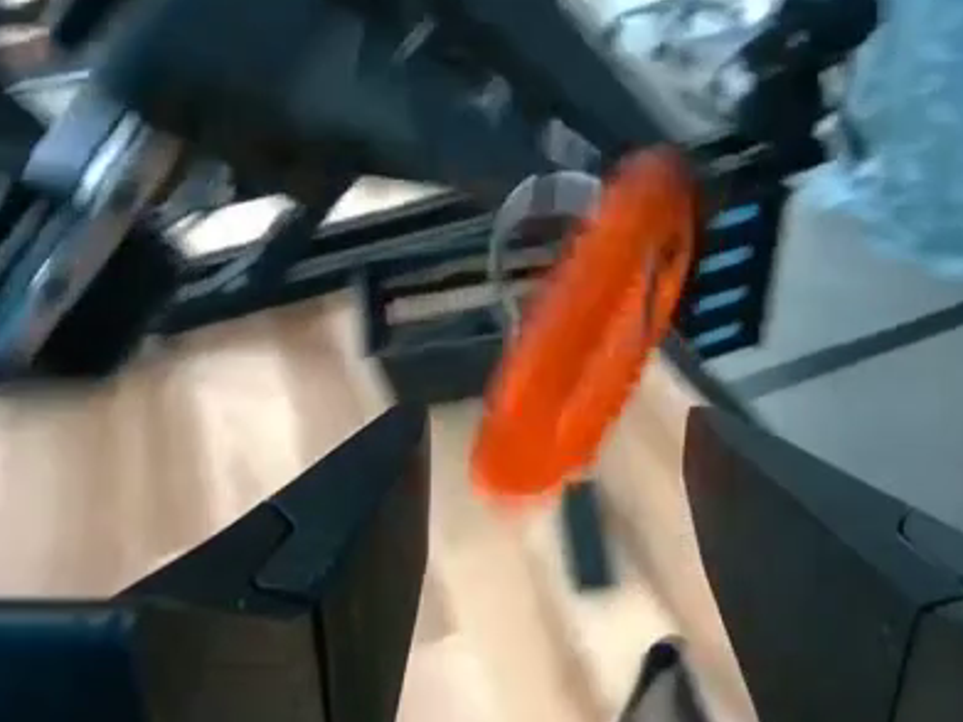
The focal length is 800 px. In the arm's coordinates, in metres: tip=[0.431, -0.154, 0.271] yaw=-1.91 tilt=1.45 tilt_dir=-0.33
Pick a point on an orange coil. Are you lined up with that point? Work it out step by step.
Orange coil: pixel (607, 299)
Spot straight below the gripper: (561, 455)
Error right in the picture ≈ 0.007 m
Error up in the picture ≈ 0.002 m
Picture right, in the arm's axes = (cos(yaw), sin(yaw)) = (cos(-1.91), sin(-1.91)) = (-0.333, -0.943)
Picture up, in the arm's axes = (-sin(yaw), cos(yaw)) = (0.943, -0.333)
Move = error right · picture right + error up · picture up = 0.007 · (-0.333, -0.943) + 0.002 · (0.943, -0.333) = (0.000, -0.007) m
New position = tip + move = (0.431, -0.154) + (0.000, -0.007) = (0.431, -0.161) m
Length of the move = √(0.000² + (-0.007)²) = 0.007 m
Lined up (within 0.02 m)? 0.007 < 0.02, so yes
